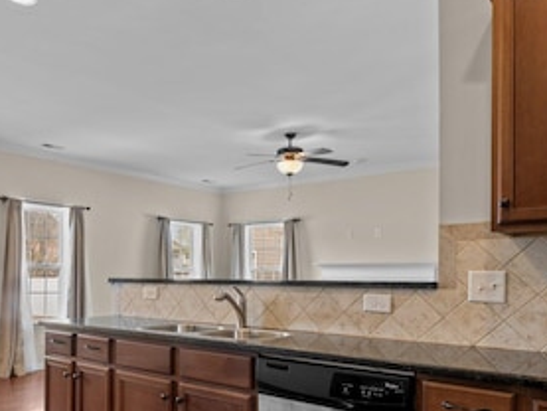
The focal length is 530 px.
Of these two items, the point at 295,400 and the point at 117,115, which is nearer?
the point at 295,400

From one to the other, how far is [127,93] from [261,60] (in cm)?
125

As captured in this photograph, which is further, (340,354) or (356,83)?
(356,83)

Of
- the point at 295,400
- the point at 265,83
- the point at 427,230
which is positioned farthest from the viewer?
the point at 427,230

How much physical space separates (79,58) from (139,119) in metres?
1.53

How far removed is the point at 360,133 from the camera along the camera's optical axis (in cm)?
626

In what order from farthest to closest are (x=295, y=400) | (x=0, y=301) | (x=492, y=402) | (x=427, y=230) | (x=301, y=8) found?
1. (x=427, y=230)
2. (x=0, y=301)
3. (x=301, y=8)
4. (x=295, y=400)
5. (x=492, y=402)

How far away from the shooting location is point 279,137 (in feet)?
20.7

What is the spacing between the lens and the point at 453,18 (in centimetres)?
264

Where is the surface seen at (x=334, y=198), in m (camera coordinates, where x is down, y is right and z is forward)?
(-0.05, 0.85, 8.61)

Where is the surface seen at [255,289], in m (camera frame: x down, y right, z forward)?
(0.48, -0.11, 2.98)

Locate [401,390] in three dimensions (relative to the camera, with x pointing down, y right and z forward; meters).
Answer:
(0.64, 0.42, 1.88)

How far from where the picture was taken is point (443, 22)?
267 centimetres

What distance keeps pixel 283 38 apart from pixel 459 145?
5.51 feet

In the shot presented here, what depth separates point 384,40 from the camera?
394cm

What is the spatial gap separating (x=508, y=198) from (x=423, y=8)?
1806 mm

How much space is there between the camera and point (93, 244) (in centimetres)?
693

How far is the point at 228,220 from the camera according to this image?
31.5ft

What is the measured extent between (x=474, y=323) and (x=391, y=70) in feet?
8.52

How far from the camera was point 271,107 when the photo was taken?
5.24m

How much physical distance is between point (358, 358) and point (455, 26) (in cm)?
151

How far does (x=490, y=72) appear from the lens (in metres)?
2.43

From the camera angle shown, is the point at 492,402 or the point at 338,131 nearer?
the point at 492,402
